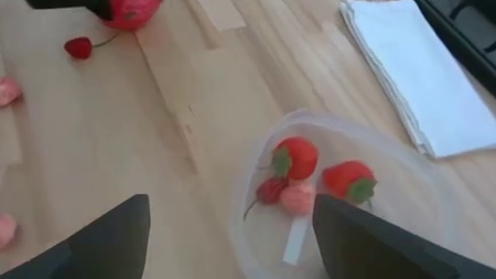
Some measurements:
### What forward distance along the gripper's axis separates the fingertips from the tupperware near x=386, y=183?
[A] 1011 mm
[B] 462 mm
[C] 2209 mm
[D] 212 mm
D

### Does the tupperware near x=386, y=183 lie left or right of the jaws?
[A] left
[B] right
B

